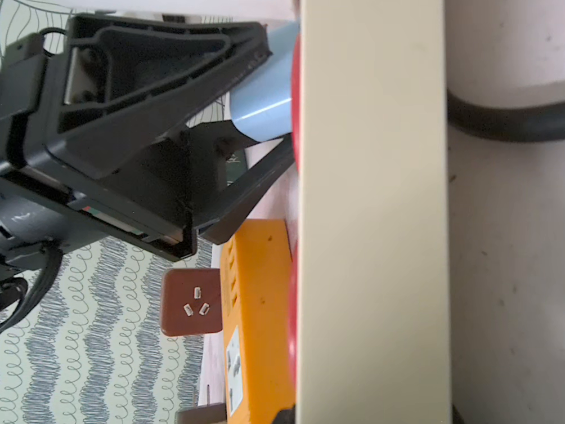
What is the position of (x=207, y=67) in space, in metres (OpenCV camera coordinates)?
(-0.026, -0.050, 0.149)

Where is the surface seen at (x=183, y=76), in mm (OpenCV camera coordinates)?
(-34, -46, 149)

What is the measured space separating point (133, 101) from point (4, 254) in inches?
4.62

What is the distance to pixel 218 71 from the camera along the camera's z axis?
14.7cm

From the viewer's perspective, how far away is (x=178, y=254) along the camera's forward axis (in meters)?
0.206

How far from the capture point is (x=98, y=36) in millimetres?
157

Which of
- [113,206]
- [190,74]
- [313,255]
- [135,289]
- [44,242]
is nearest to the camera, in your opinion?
[313,255]

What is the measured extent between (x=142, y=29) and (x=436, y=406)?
6.01 inches

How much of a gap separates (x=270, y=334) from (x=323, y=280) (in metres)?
0.133

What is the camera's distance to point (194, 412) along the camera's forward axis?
35.2cm

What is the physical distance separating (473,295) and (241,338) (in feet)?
0.434

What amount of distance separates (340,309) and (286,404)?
130mm

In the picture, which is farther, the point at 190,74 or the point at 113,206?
the point at 113,206

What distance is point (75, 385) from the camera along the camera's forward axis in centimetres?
54.7

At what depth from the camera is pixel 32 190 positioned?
0.581 ft

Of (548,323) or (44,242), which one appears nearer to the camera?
(548,323)

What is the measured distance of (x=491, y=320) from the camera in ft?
0.283

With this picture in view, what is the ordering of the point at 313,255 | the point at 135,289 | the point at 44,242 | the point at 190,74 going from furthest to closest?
the point at 135,289, the point at 44,242, the point at 190,74, the point at 313,255

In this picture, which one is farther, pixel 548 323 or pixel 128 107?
pixel 128 107

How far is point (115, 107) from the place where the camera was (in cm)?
15.1

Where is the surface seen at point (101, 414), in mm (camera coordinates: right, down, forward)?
(-230, 250, 562)

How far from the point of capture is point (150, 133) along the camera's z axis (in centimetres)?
15.6

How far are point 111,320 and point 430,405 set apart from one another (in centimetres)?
54.6
